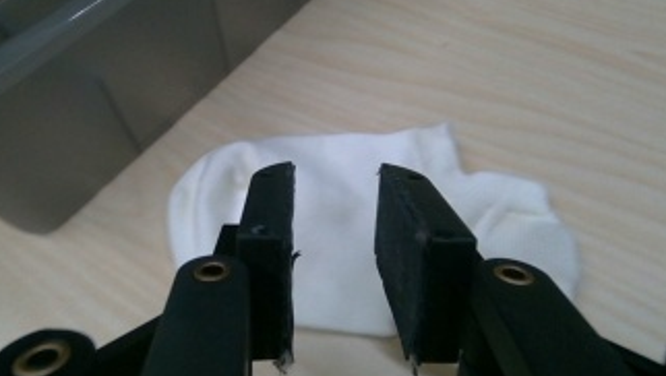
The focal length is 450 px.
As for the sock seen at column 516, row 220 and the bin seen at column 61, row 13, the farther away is the sock.
